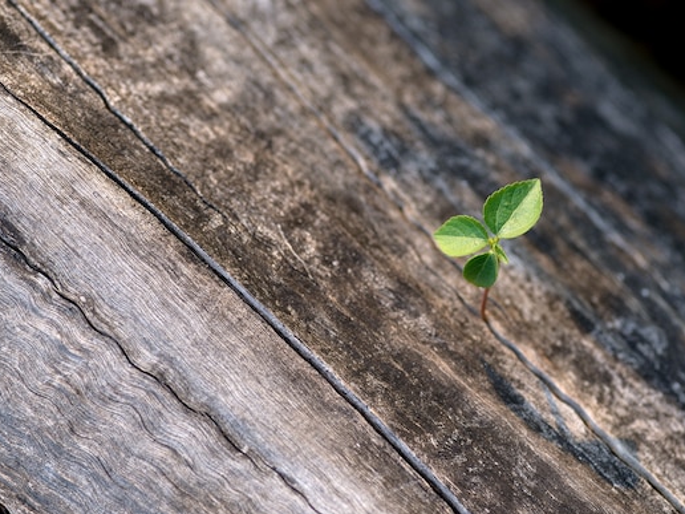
The estimated depth of the green leaf at (514, 209) from the camera is 28.1cm.
The width of the green leaf at (514, 209) is 1.3cm.
